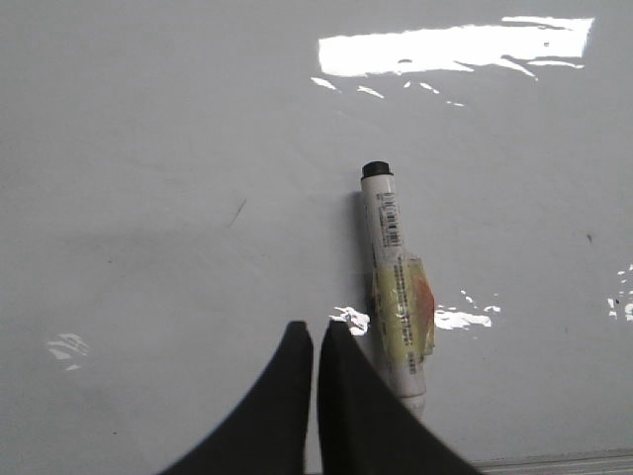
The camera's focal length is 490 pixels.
The camera is separated from pixel 378,346 by 241 millimeters.
The camera sees pixel 115,93 at a depth of 255 millimeters.
Looking through the camera, pixel 92,326 is about 237 millimeters away.
Pixel 479,322 lies at roughly 243 millimeters from the camera.
